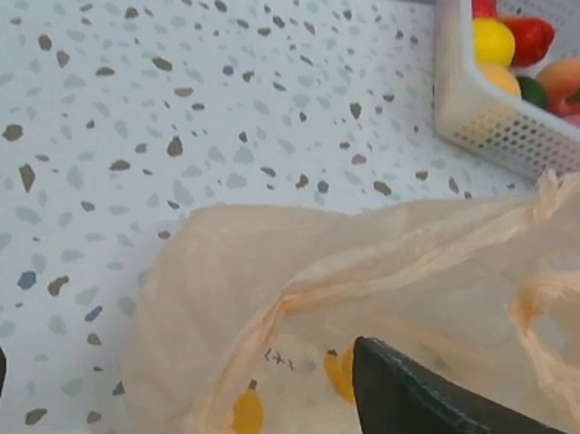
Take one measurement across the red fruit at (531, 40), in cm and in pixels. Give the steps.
Actual size ≈ 5.7 cm
Edges: (525, 17), (536, 60)
Apparent size = √((536 − 525)² + (60 − 17)²) = 44 px
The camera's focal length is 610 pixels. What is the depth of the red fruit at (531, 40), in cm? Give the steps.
Depth = focal length × actual size / apparent size = 610 × 5.7 / 44 = 79.0 cm
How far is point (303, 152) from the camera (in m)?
0.597
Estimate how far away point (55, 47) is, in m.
0.555
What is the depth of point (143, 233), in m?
0.490
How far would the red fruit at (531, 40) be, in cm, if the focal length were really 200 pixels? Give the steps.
Depth = focal length × actual size / apparent size = 200 × 5.7 / 44 = 25.9 cm
